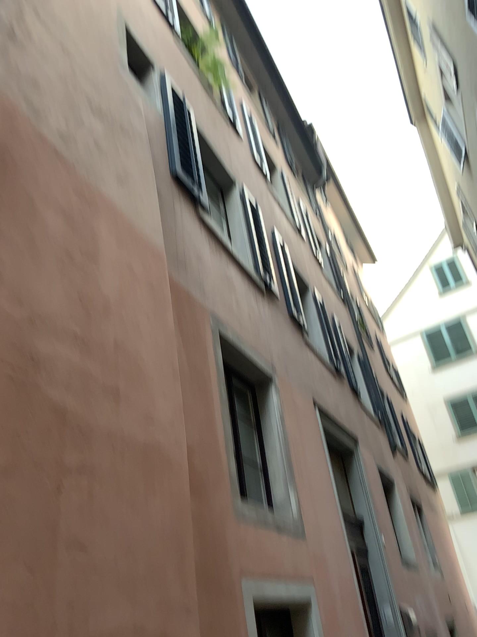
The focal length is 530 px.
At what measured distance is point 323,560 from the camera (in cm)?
446

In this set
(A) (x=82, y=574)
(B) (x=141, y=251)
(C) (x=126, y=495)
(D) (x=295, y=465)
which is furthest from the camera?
(D) (x=295, y=465)

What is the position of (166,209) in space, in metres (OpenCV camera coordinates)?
(-0.52, -0.77, 3.81)

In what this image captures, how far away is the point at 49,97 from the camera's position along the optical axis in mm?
2699

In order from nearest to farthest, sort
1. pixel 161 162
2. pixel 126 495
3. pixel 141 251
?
1. pixel 126 495
2. pixel 141 251
3. pixel 161 162

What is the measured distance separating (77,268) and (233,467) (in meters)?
1.98

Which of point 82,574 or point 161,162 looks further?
point 161,162

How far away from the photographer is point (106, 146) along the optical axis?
10.3 feet

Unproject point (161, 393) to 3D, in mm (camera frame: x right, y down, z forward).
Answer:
(-383, 374, 2623)

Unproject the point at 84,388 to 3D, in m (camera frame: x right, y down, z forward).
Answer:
(-0.61, 0.28, 2.09)

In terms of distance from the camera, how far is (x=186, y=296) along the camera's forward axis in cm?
364

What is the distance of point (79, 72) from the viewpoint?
3.18 meters

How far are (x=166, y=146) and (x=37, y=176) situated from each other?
214 cm

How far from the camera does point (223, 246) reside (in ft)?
16.0

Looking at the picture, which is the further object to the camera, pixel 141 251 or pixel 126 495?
pixel 141 251

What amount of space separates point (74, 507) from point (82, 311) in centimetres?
81

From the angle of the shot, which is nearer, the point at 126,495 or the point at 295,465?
the point at 126,495

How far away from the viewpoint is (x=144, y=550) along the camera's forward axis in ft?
6.82

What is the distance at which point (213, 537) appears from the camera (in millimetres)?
2904

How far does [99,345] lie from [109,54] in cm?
252

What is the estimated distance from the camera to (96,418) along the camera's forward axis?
2.09m

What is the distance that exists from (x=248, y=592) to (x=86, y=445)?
1791mm

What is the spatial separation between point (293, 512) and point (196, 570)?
6.18 feet
